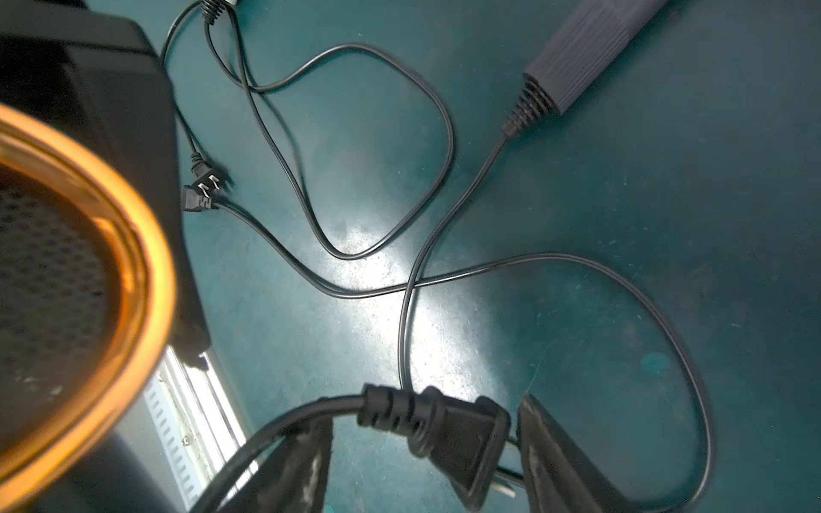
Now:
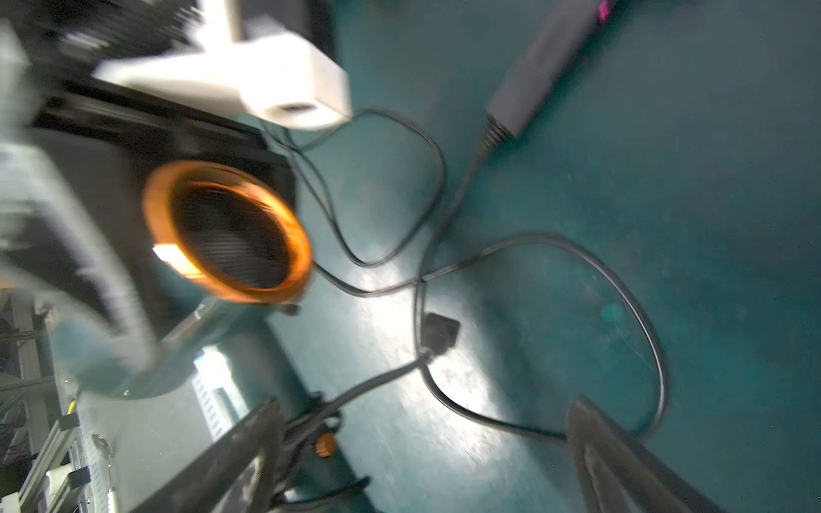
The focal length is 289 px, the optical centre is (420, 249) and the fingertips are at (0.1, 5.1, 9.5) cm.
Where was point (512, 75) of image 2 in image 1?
[578, 18]
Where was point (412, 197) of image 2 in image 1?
[409, 175]
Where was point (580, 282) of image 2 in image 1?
[620, 320]
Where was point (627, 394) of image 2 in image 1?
[659, 463]
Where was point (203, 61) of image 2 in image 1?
out of view
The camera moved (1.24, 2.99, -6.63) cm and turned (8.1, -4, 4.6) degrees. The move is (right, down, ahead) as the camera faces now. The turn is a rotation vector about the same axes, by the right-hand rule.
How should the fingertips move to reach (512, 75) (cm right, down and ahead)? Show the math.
Match in image 1: (578, 18)
Lens distortion: small
Corrected for the turn = (578, 18) rotated by (-8.1, 4, -4.6) degrees = (571, 60)
Parallax in x = 571 - 512 = 59 px
Pixels from centre = 571 - 420 = 151 px
Depth = (focal length * move right - pixels from centre * move ahead) / parallax = (289 * 1.24 - 151 * (-6.63)) / 59 = (358.36 - (-1001.13)) / 59 = 1359.49 / 59 = 23.0 cm
Right of the camera: about 7.4 cm
Down from the camera: about -12.9 cm
Offset = (right, down, depth) - fingertips = (7.4, -12.9, 23.0) - (0.1, 5.1, 9.5) = (7.3, -18.0, 13.5) cm
Between the fingers? no
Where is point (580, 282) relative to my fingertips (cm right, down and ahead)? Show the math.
Match in image 1: (620, 320)
Lens distortion: small
Corrected for the turn = (620, 320) rotated by (-8.1, 4, -4.6) degrees = (669, 351)
Parallax in x = 669 - 580 = 89 px
Pixels from centre = 669 - 420 = 249 px
Depth = (focal length * move right - pixels from centre * move ahead) / parallax = (289 * 1.24 - 249 * (-6.63)) / 89 = (358.36 - (-1650.87)) / 89 = 2009.23 / 89 = 22.6 cm
Right of the camera: about 12.5 cm
Down from the camera: about 2.4 cm
Offset = (right, down, depth) - fingertips = (12.5, 2.4, 22.6) - (0.1, 5.1, 9.5) = (12.4, -2.7, 13.1) cm
Between the fingers? no
